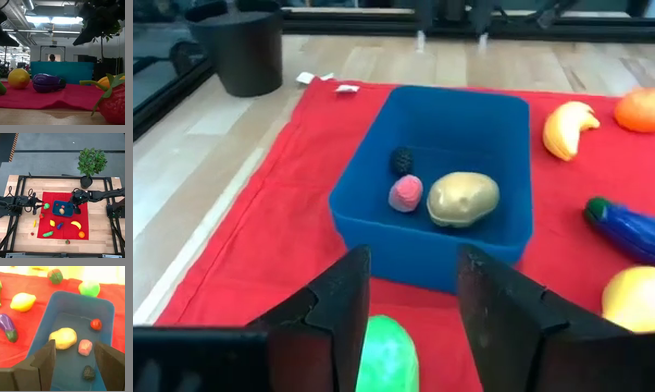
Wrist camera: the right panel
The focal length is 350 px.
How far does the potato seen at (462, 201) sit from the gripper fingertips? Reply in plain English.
The gap between the jaw tips and the potato seen at (462, 201) is about 17.0 cm.
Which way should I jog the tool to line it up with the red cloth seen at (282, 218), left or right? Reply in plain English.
Relative to my fingers, the red cloth seen at (282, 218) is on my left.
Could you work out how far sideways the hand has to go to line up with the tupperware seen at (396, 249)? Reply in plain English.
To be in line with the tupperware seen at (396, 249), the fingertips should slide 0.2 cm left.
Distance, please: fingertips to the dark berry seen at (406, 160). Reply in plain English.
The dark berry seen at (406, 160) lies roughly 23.2 cm from the fingertips.
